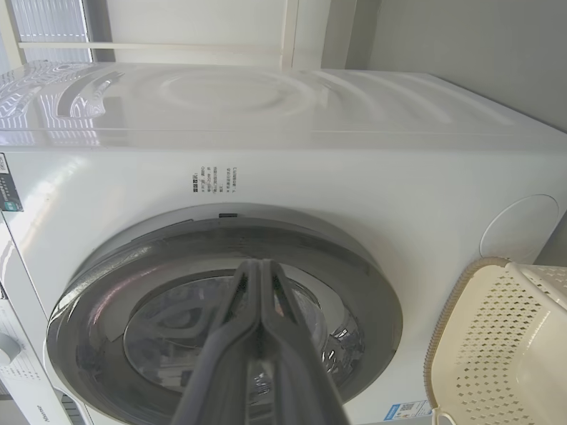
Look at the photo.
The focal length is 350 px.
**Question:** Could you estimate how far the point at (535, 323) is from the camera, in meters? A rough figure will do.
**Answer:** About 0.54 meters

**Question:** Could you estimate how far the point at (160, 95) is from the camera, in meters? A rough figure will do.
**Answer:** About 0.51 meters

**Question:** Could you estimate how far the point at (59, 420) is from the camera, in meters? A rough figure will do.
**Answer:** About 0.56 meters

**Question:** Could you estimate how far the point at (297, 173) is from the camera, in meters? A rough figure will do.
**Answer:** About 0.39 meters

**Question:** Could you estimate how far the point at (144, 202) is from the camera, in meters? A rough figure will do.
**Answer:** About 0.37 meters

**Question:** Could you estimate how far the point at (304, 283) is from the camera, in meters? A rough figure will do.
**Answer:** About 0.43 meters

